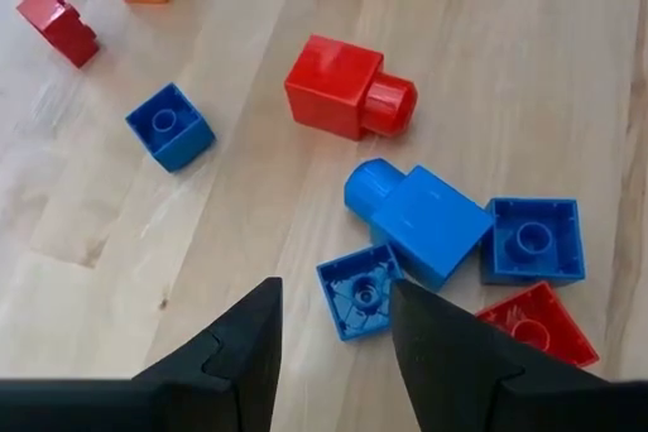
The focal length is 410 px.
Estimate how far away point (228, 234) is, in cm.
20.5
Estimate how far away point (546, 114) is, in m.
0.20
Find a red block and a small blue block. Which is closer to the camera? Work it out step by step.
Red block: at (350, 100), depth ~ 18.3 cm
Small blue block: at (168, 124), depth ~ 21.5 cm
Comparison: 18.3 < 21.5
Closer to the camera: red block
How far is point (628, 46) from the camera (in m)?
0.20
